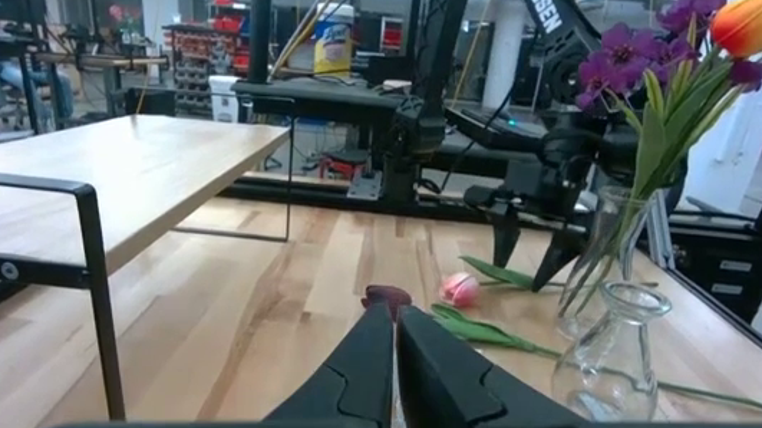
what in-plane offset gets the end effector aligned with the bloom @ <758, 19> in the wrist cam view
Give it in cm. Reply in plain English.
To face the bloom @ <758, 19> head-on, the hand should translate 21.8 cm right and 8.6 cm up.
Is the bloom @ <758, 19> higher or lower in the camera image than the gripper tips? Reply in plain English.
The bloom @ <758, 19> is higher in the camera image.
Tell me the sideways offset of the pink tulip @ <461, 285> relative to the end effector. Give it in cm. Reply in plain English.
The lateral move that lines the hand up with the pink tulip @ <461, 285> is 10.1 cm right.
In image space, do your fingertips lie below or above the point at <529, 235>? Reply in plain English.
The fingertips appear below the point at <529, 235> in the picture.
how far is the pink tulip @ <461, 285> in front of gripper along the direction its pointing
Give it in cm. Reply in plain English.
Counting only the direction the gripper points, the pink tulip @ <461, 285> is ahead of the jaw tips by 34.1 cm.
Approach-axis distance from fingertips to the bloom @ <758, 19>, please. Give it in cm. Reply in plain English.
Ignoring sideways offset, the bloom @ <758, 19> is ahead of the fingertips along the gripper's axis by 19.2 cm.
